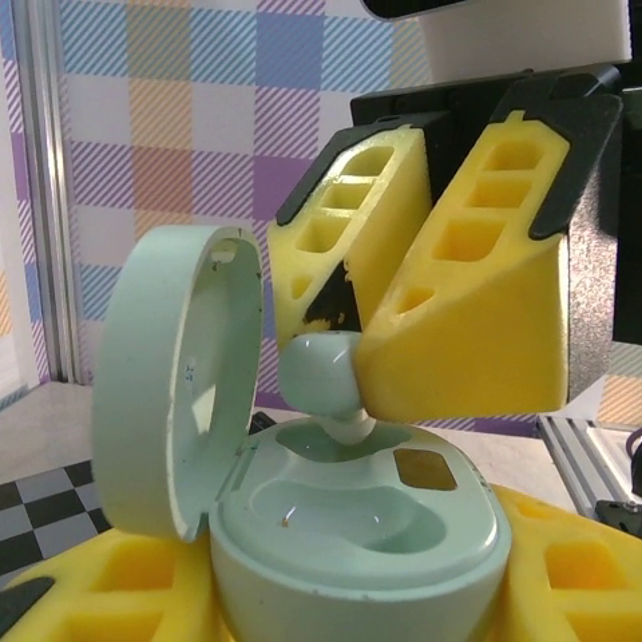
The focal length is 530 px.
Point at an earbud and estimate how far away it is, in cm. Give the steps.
Pixel: (316, 364)
Edges: (314, 333), (332, 436)
Size in the image = sqrt((332 - 314)^2 + (436 - 333)^2) = 105 px
True size: about 1.7 cm
Depth = focal length * true size / size in the image = 530 * 1.7 / 105 = 8.6 cm
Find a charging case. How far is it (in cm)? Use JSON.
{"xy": [376, 538], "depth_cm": 6.4}
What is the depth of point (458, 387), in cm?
8.5
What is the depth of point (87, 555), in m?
0.065
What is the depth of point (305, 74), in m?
0.685
